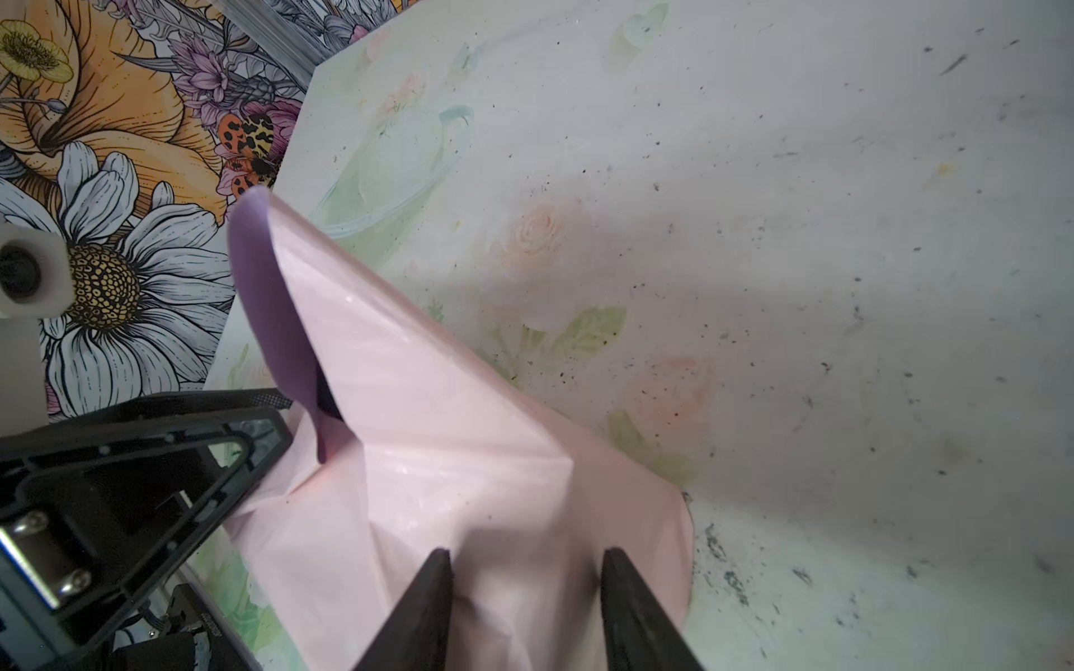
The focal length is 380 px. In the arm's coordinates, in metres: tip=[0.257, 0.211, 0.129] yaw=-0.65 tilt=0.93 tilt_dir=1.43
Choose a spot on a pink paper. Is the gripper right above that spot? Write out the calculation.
Pink paper: at (467, 471)
Going straight down, the gripper lands at: (522, 571)
Gap right in the picture ~ -0.007 m
Gap up in the picture ~ 0.022 m
Picture right, in the arm's axes = (cos(yaw), sin(yaw)) = (cos(-0.65), sin(-0.65)) = (0.796, -0.605)
Picture up, in the arm's axes = (-sin(yaw), cos(yaw)) = (0.605, 0.796)
Move = gap right * picture right + gap up * picture up = -0.007 * (0.796, -0.605) + 0.022 * (0.605, 0.796) = (0.008, 0.022) m
Goal = tip + move = (0.257, 0.211) + (0.008, 0.022) = (0.265, 0.233) m
Length of the move = sqrt(0.008**2 + 0.022**2) = 0.023 m
Lined up (within 0.02 m)? 0.023 >= 0.02, so no
